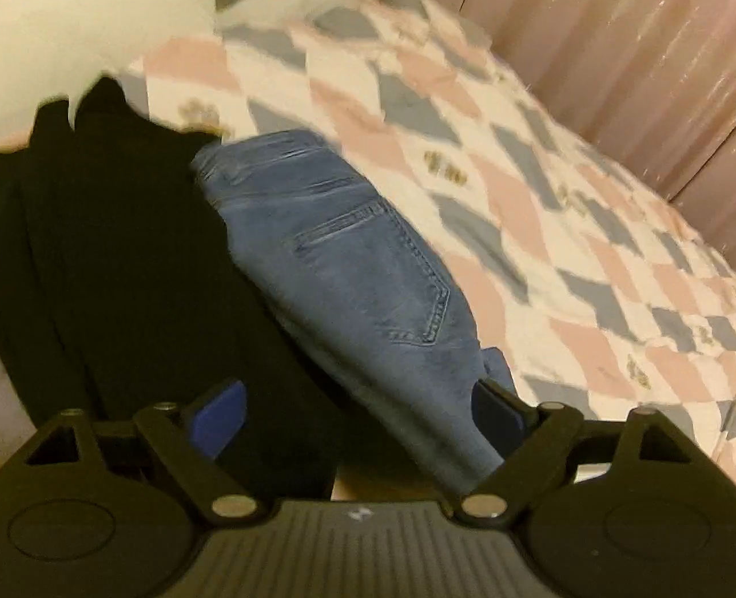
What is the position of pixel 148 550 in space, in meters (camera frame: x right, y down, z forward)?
(-0.031, 0.036, 0.047)

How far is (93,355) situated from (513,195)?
2.114ft

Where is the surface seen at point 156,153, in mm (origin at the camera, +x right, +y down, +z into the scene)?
(-178, -121, 313)

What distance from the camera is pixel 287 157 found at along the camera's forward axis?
0.391m

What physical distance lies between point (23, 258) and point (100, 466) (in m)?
0.236

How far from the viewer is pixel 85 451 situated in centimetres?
6.7

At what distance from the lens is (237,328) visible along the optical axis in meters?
0.226

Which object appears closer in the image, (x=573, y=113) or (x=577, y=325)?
(x=577, y=325)

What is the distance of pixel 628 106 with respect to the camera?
132.5 cm

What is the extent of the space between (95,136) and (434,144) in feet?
1.582

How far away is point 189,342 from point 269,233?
0.134 m

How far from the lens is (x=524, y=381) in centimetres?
50.4

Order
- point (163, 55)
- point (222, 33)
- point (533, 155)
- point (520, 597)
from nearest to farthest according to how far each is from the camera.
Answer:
1. point (520, 597)
2. point (163, 55)
3. point (222, 33)
4. point (533, 155)

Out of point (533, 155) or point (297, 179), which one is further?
point (533, 155)

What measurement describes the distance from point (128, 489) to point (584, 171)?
105.3 cm

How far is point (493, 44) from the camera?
1.415 metres

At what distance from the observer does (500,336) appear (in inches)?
20.09

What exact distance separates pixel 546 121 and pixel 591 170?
17.1 centimetres

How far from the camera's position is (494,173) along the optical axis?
657mm

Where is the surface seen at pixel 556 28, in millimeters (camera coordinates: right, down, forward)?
(720, -1006, 1257)

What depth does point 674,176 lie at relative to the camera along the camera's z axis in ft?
4.586

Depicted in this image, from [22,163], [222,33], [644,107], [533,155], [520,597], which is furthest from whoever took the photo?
[644,107]

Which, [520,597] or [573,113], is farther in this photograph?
[573,113]
